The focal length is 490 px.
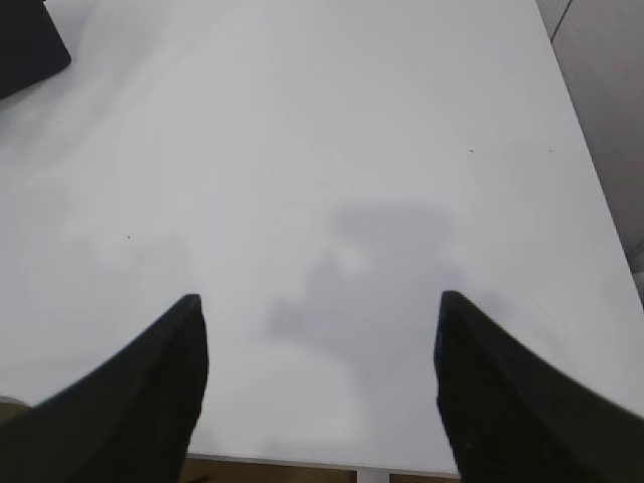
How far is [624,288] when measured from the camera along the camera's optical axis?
39.7 cm

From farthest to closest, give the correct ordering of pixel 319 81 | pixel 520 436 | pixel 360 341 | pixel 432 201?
pixel 319 81 > pixel 432 201 > pixel 360 341 > pixel 520 436

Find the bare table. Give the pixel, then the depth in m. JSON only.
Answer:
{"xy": [331, 130], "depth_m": 0.477}

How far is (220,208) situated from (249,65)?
0.19 metres

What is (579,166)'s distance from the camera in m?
0.47

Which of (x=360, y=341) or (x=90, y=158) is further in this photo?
(x=90, y=158)

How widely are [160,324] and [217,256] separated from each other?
0.29 m

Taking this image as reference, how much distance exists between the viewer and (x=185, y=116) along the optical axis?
475mm

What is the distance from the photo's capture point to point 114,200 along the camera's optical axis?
414 millimetres

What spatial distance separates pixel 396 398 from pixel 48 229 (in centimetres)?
29.6

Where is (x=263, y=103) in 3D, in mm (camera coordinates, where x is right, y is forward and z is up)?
(-61, 491, 119)

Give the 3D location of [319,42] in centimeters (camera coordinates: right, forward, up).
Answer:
(-0.5, 55.2, 20.1)

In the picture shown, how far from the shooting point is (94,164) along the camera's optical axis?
1.423 ft

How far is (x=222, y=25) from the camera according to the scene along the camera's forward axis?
0.56 m

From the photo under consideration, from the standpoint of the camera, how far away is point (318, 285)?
381mm

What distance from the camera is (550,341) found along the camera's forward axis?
367 mm

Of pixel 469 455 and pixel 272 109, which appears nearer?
pixel 469 455

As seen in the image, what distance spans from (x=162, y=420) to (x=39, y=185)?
1.294 ft
